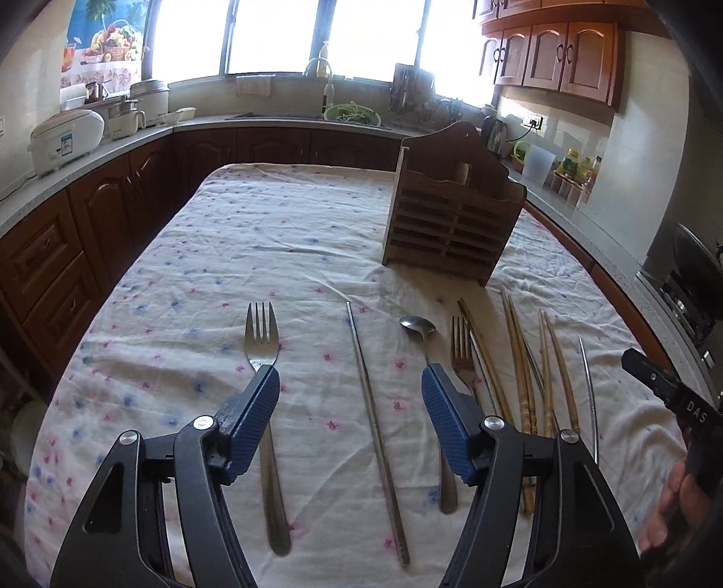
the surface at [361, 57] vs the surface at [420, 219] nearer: surface at [420, 219]
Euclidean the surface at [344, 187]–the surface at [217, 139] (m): 0.979
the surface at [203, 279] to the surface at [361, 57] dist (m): 1.893
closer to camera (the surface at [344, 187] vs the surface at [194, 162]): surface at [344, 187]
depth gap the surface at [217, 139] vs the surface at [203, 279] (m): 0.797
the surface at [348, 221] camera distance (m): 0.403
